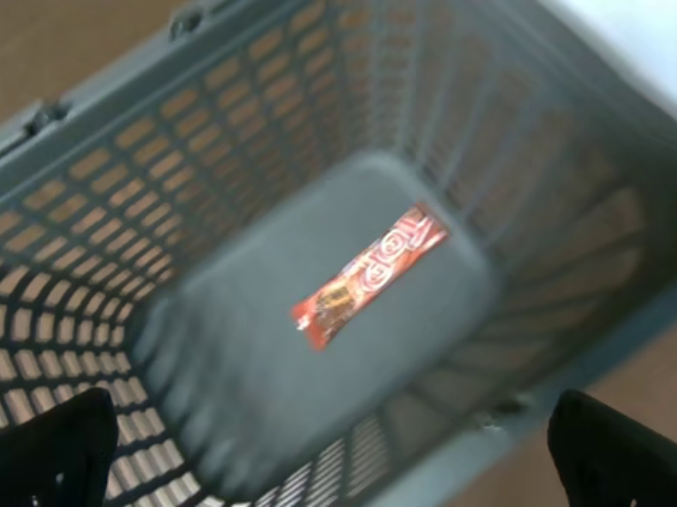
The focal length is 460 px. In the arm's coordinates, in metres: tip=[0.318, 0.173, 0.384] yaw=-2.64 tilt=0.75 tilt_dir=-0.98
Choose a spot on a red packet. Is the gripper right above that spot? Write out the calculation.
Red packet: at (323, 311)
Where the gripper would land: (357, 397)
Gap right in the image ≈ -0.033 m
Gap up in the image ≈ 0.083 m
Image right, in the arm's axes = (cos(yaw), sin(yaw)) = (cos(-2.64), sin(-2.64)) = (-0.877, -0.481)
Image up, in the arm's axes = (-sin(yaw), cos(yaw)) = (0.481, -0.877)
Move = gap right · image right + gap up · image up = -0.033 · (-0.877, -0.481) + 0.083 · (0.481, -0.877) = (0.069, -0.057) m
Goal = tip + move = (0.318, 0.173) + (0.069, -0.057) = (0.387, 0.116) m
Distance to move = √(0.069² + (-0.057)²) = 0.089 m
Lined up (within 0.02 m)? 0.089 ≥ 0.02, so no
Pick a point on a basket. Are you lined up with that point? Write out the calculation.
Basket: at (107, 251)
Where the gripper would land: (357, 397)
Gap right in the image ≈ -0.207 m
Gap up in the image ≈ 0.117 m
Image right, in the arm's axes = (cos(yaw), sin(yaw)) = (cos(-2.64), sin(-2.64)) = (-0.877, -0.481)
Image up, in the arm's axes = (-sin(yaw), cos(yaw)) = (0.481, -0.877)
Move = gap right · image right + gap up · image up = -0.207 · (-0.877, -0.481) + 0.117 · (0.481, -0.877) = (0.238, -0.003) m
Goal = tip + move = (0.318, 0.173) + (0.238, -0.003) = (0.556, 0.170) m
Distance to move = √(0.238² + (-0.003)²) = 0.238 m
Lined up (within 0.02 m)? 0.238 ≥ 0.02, so no
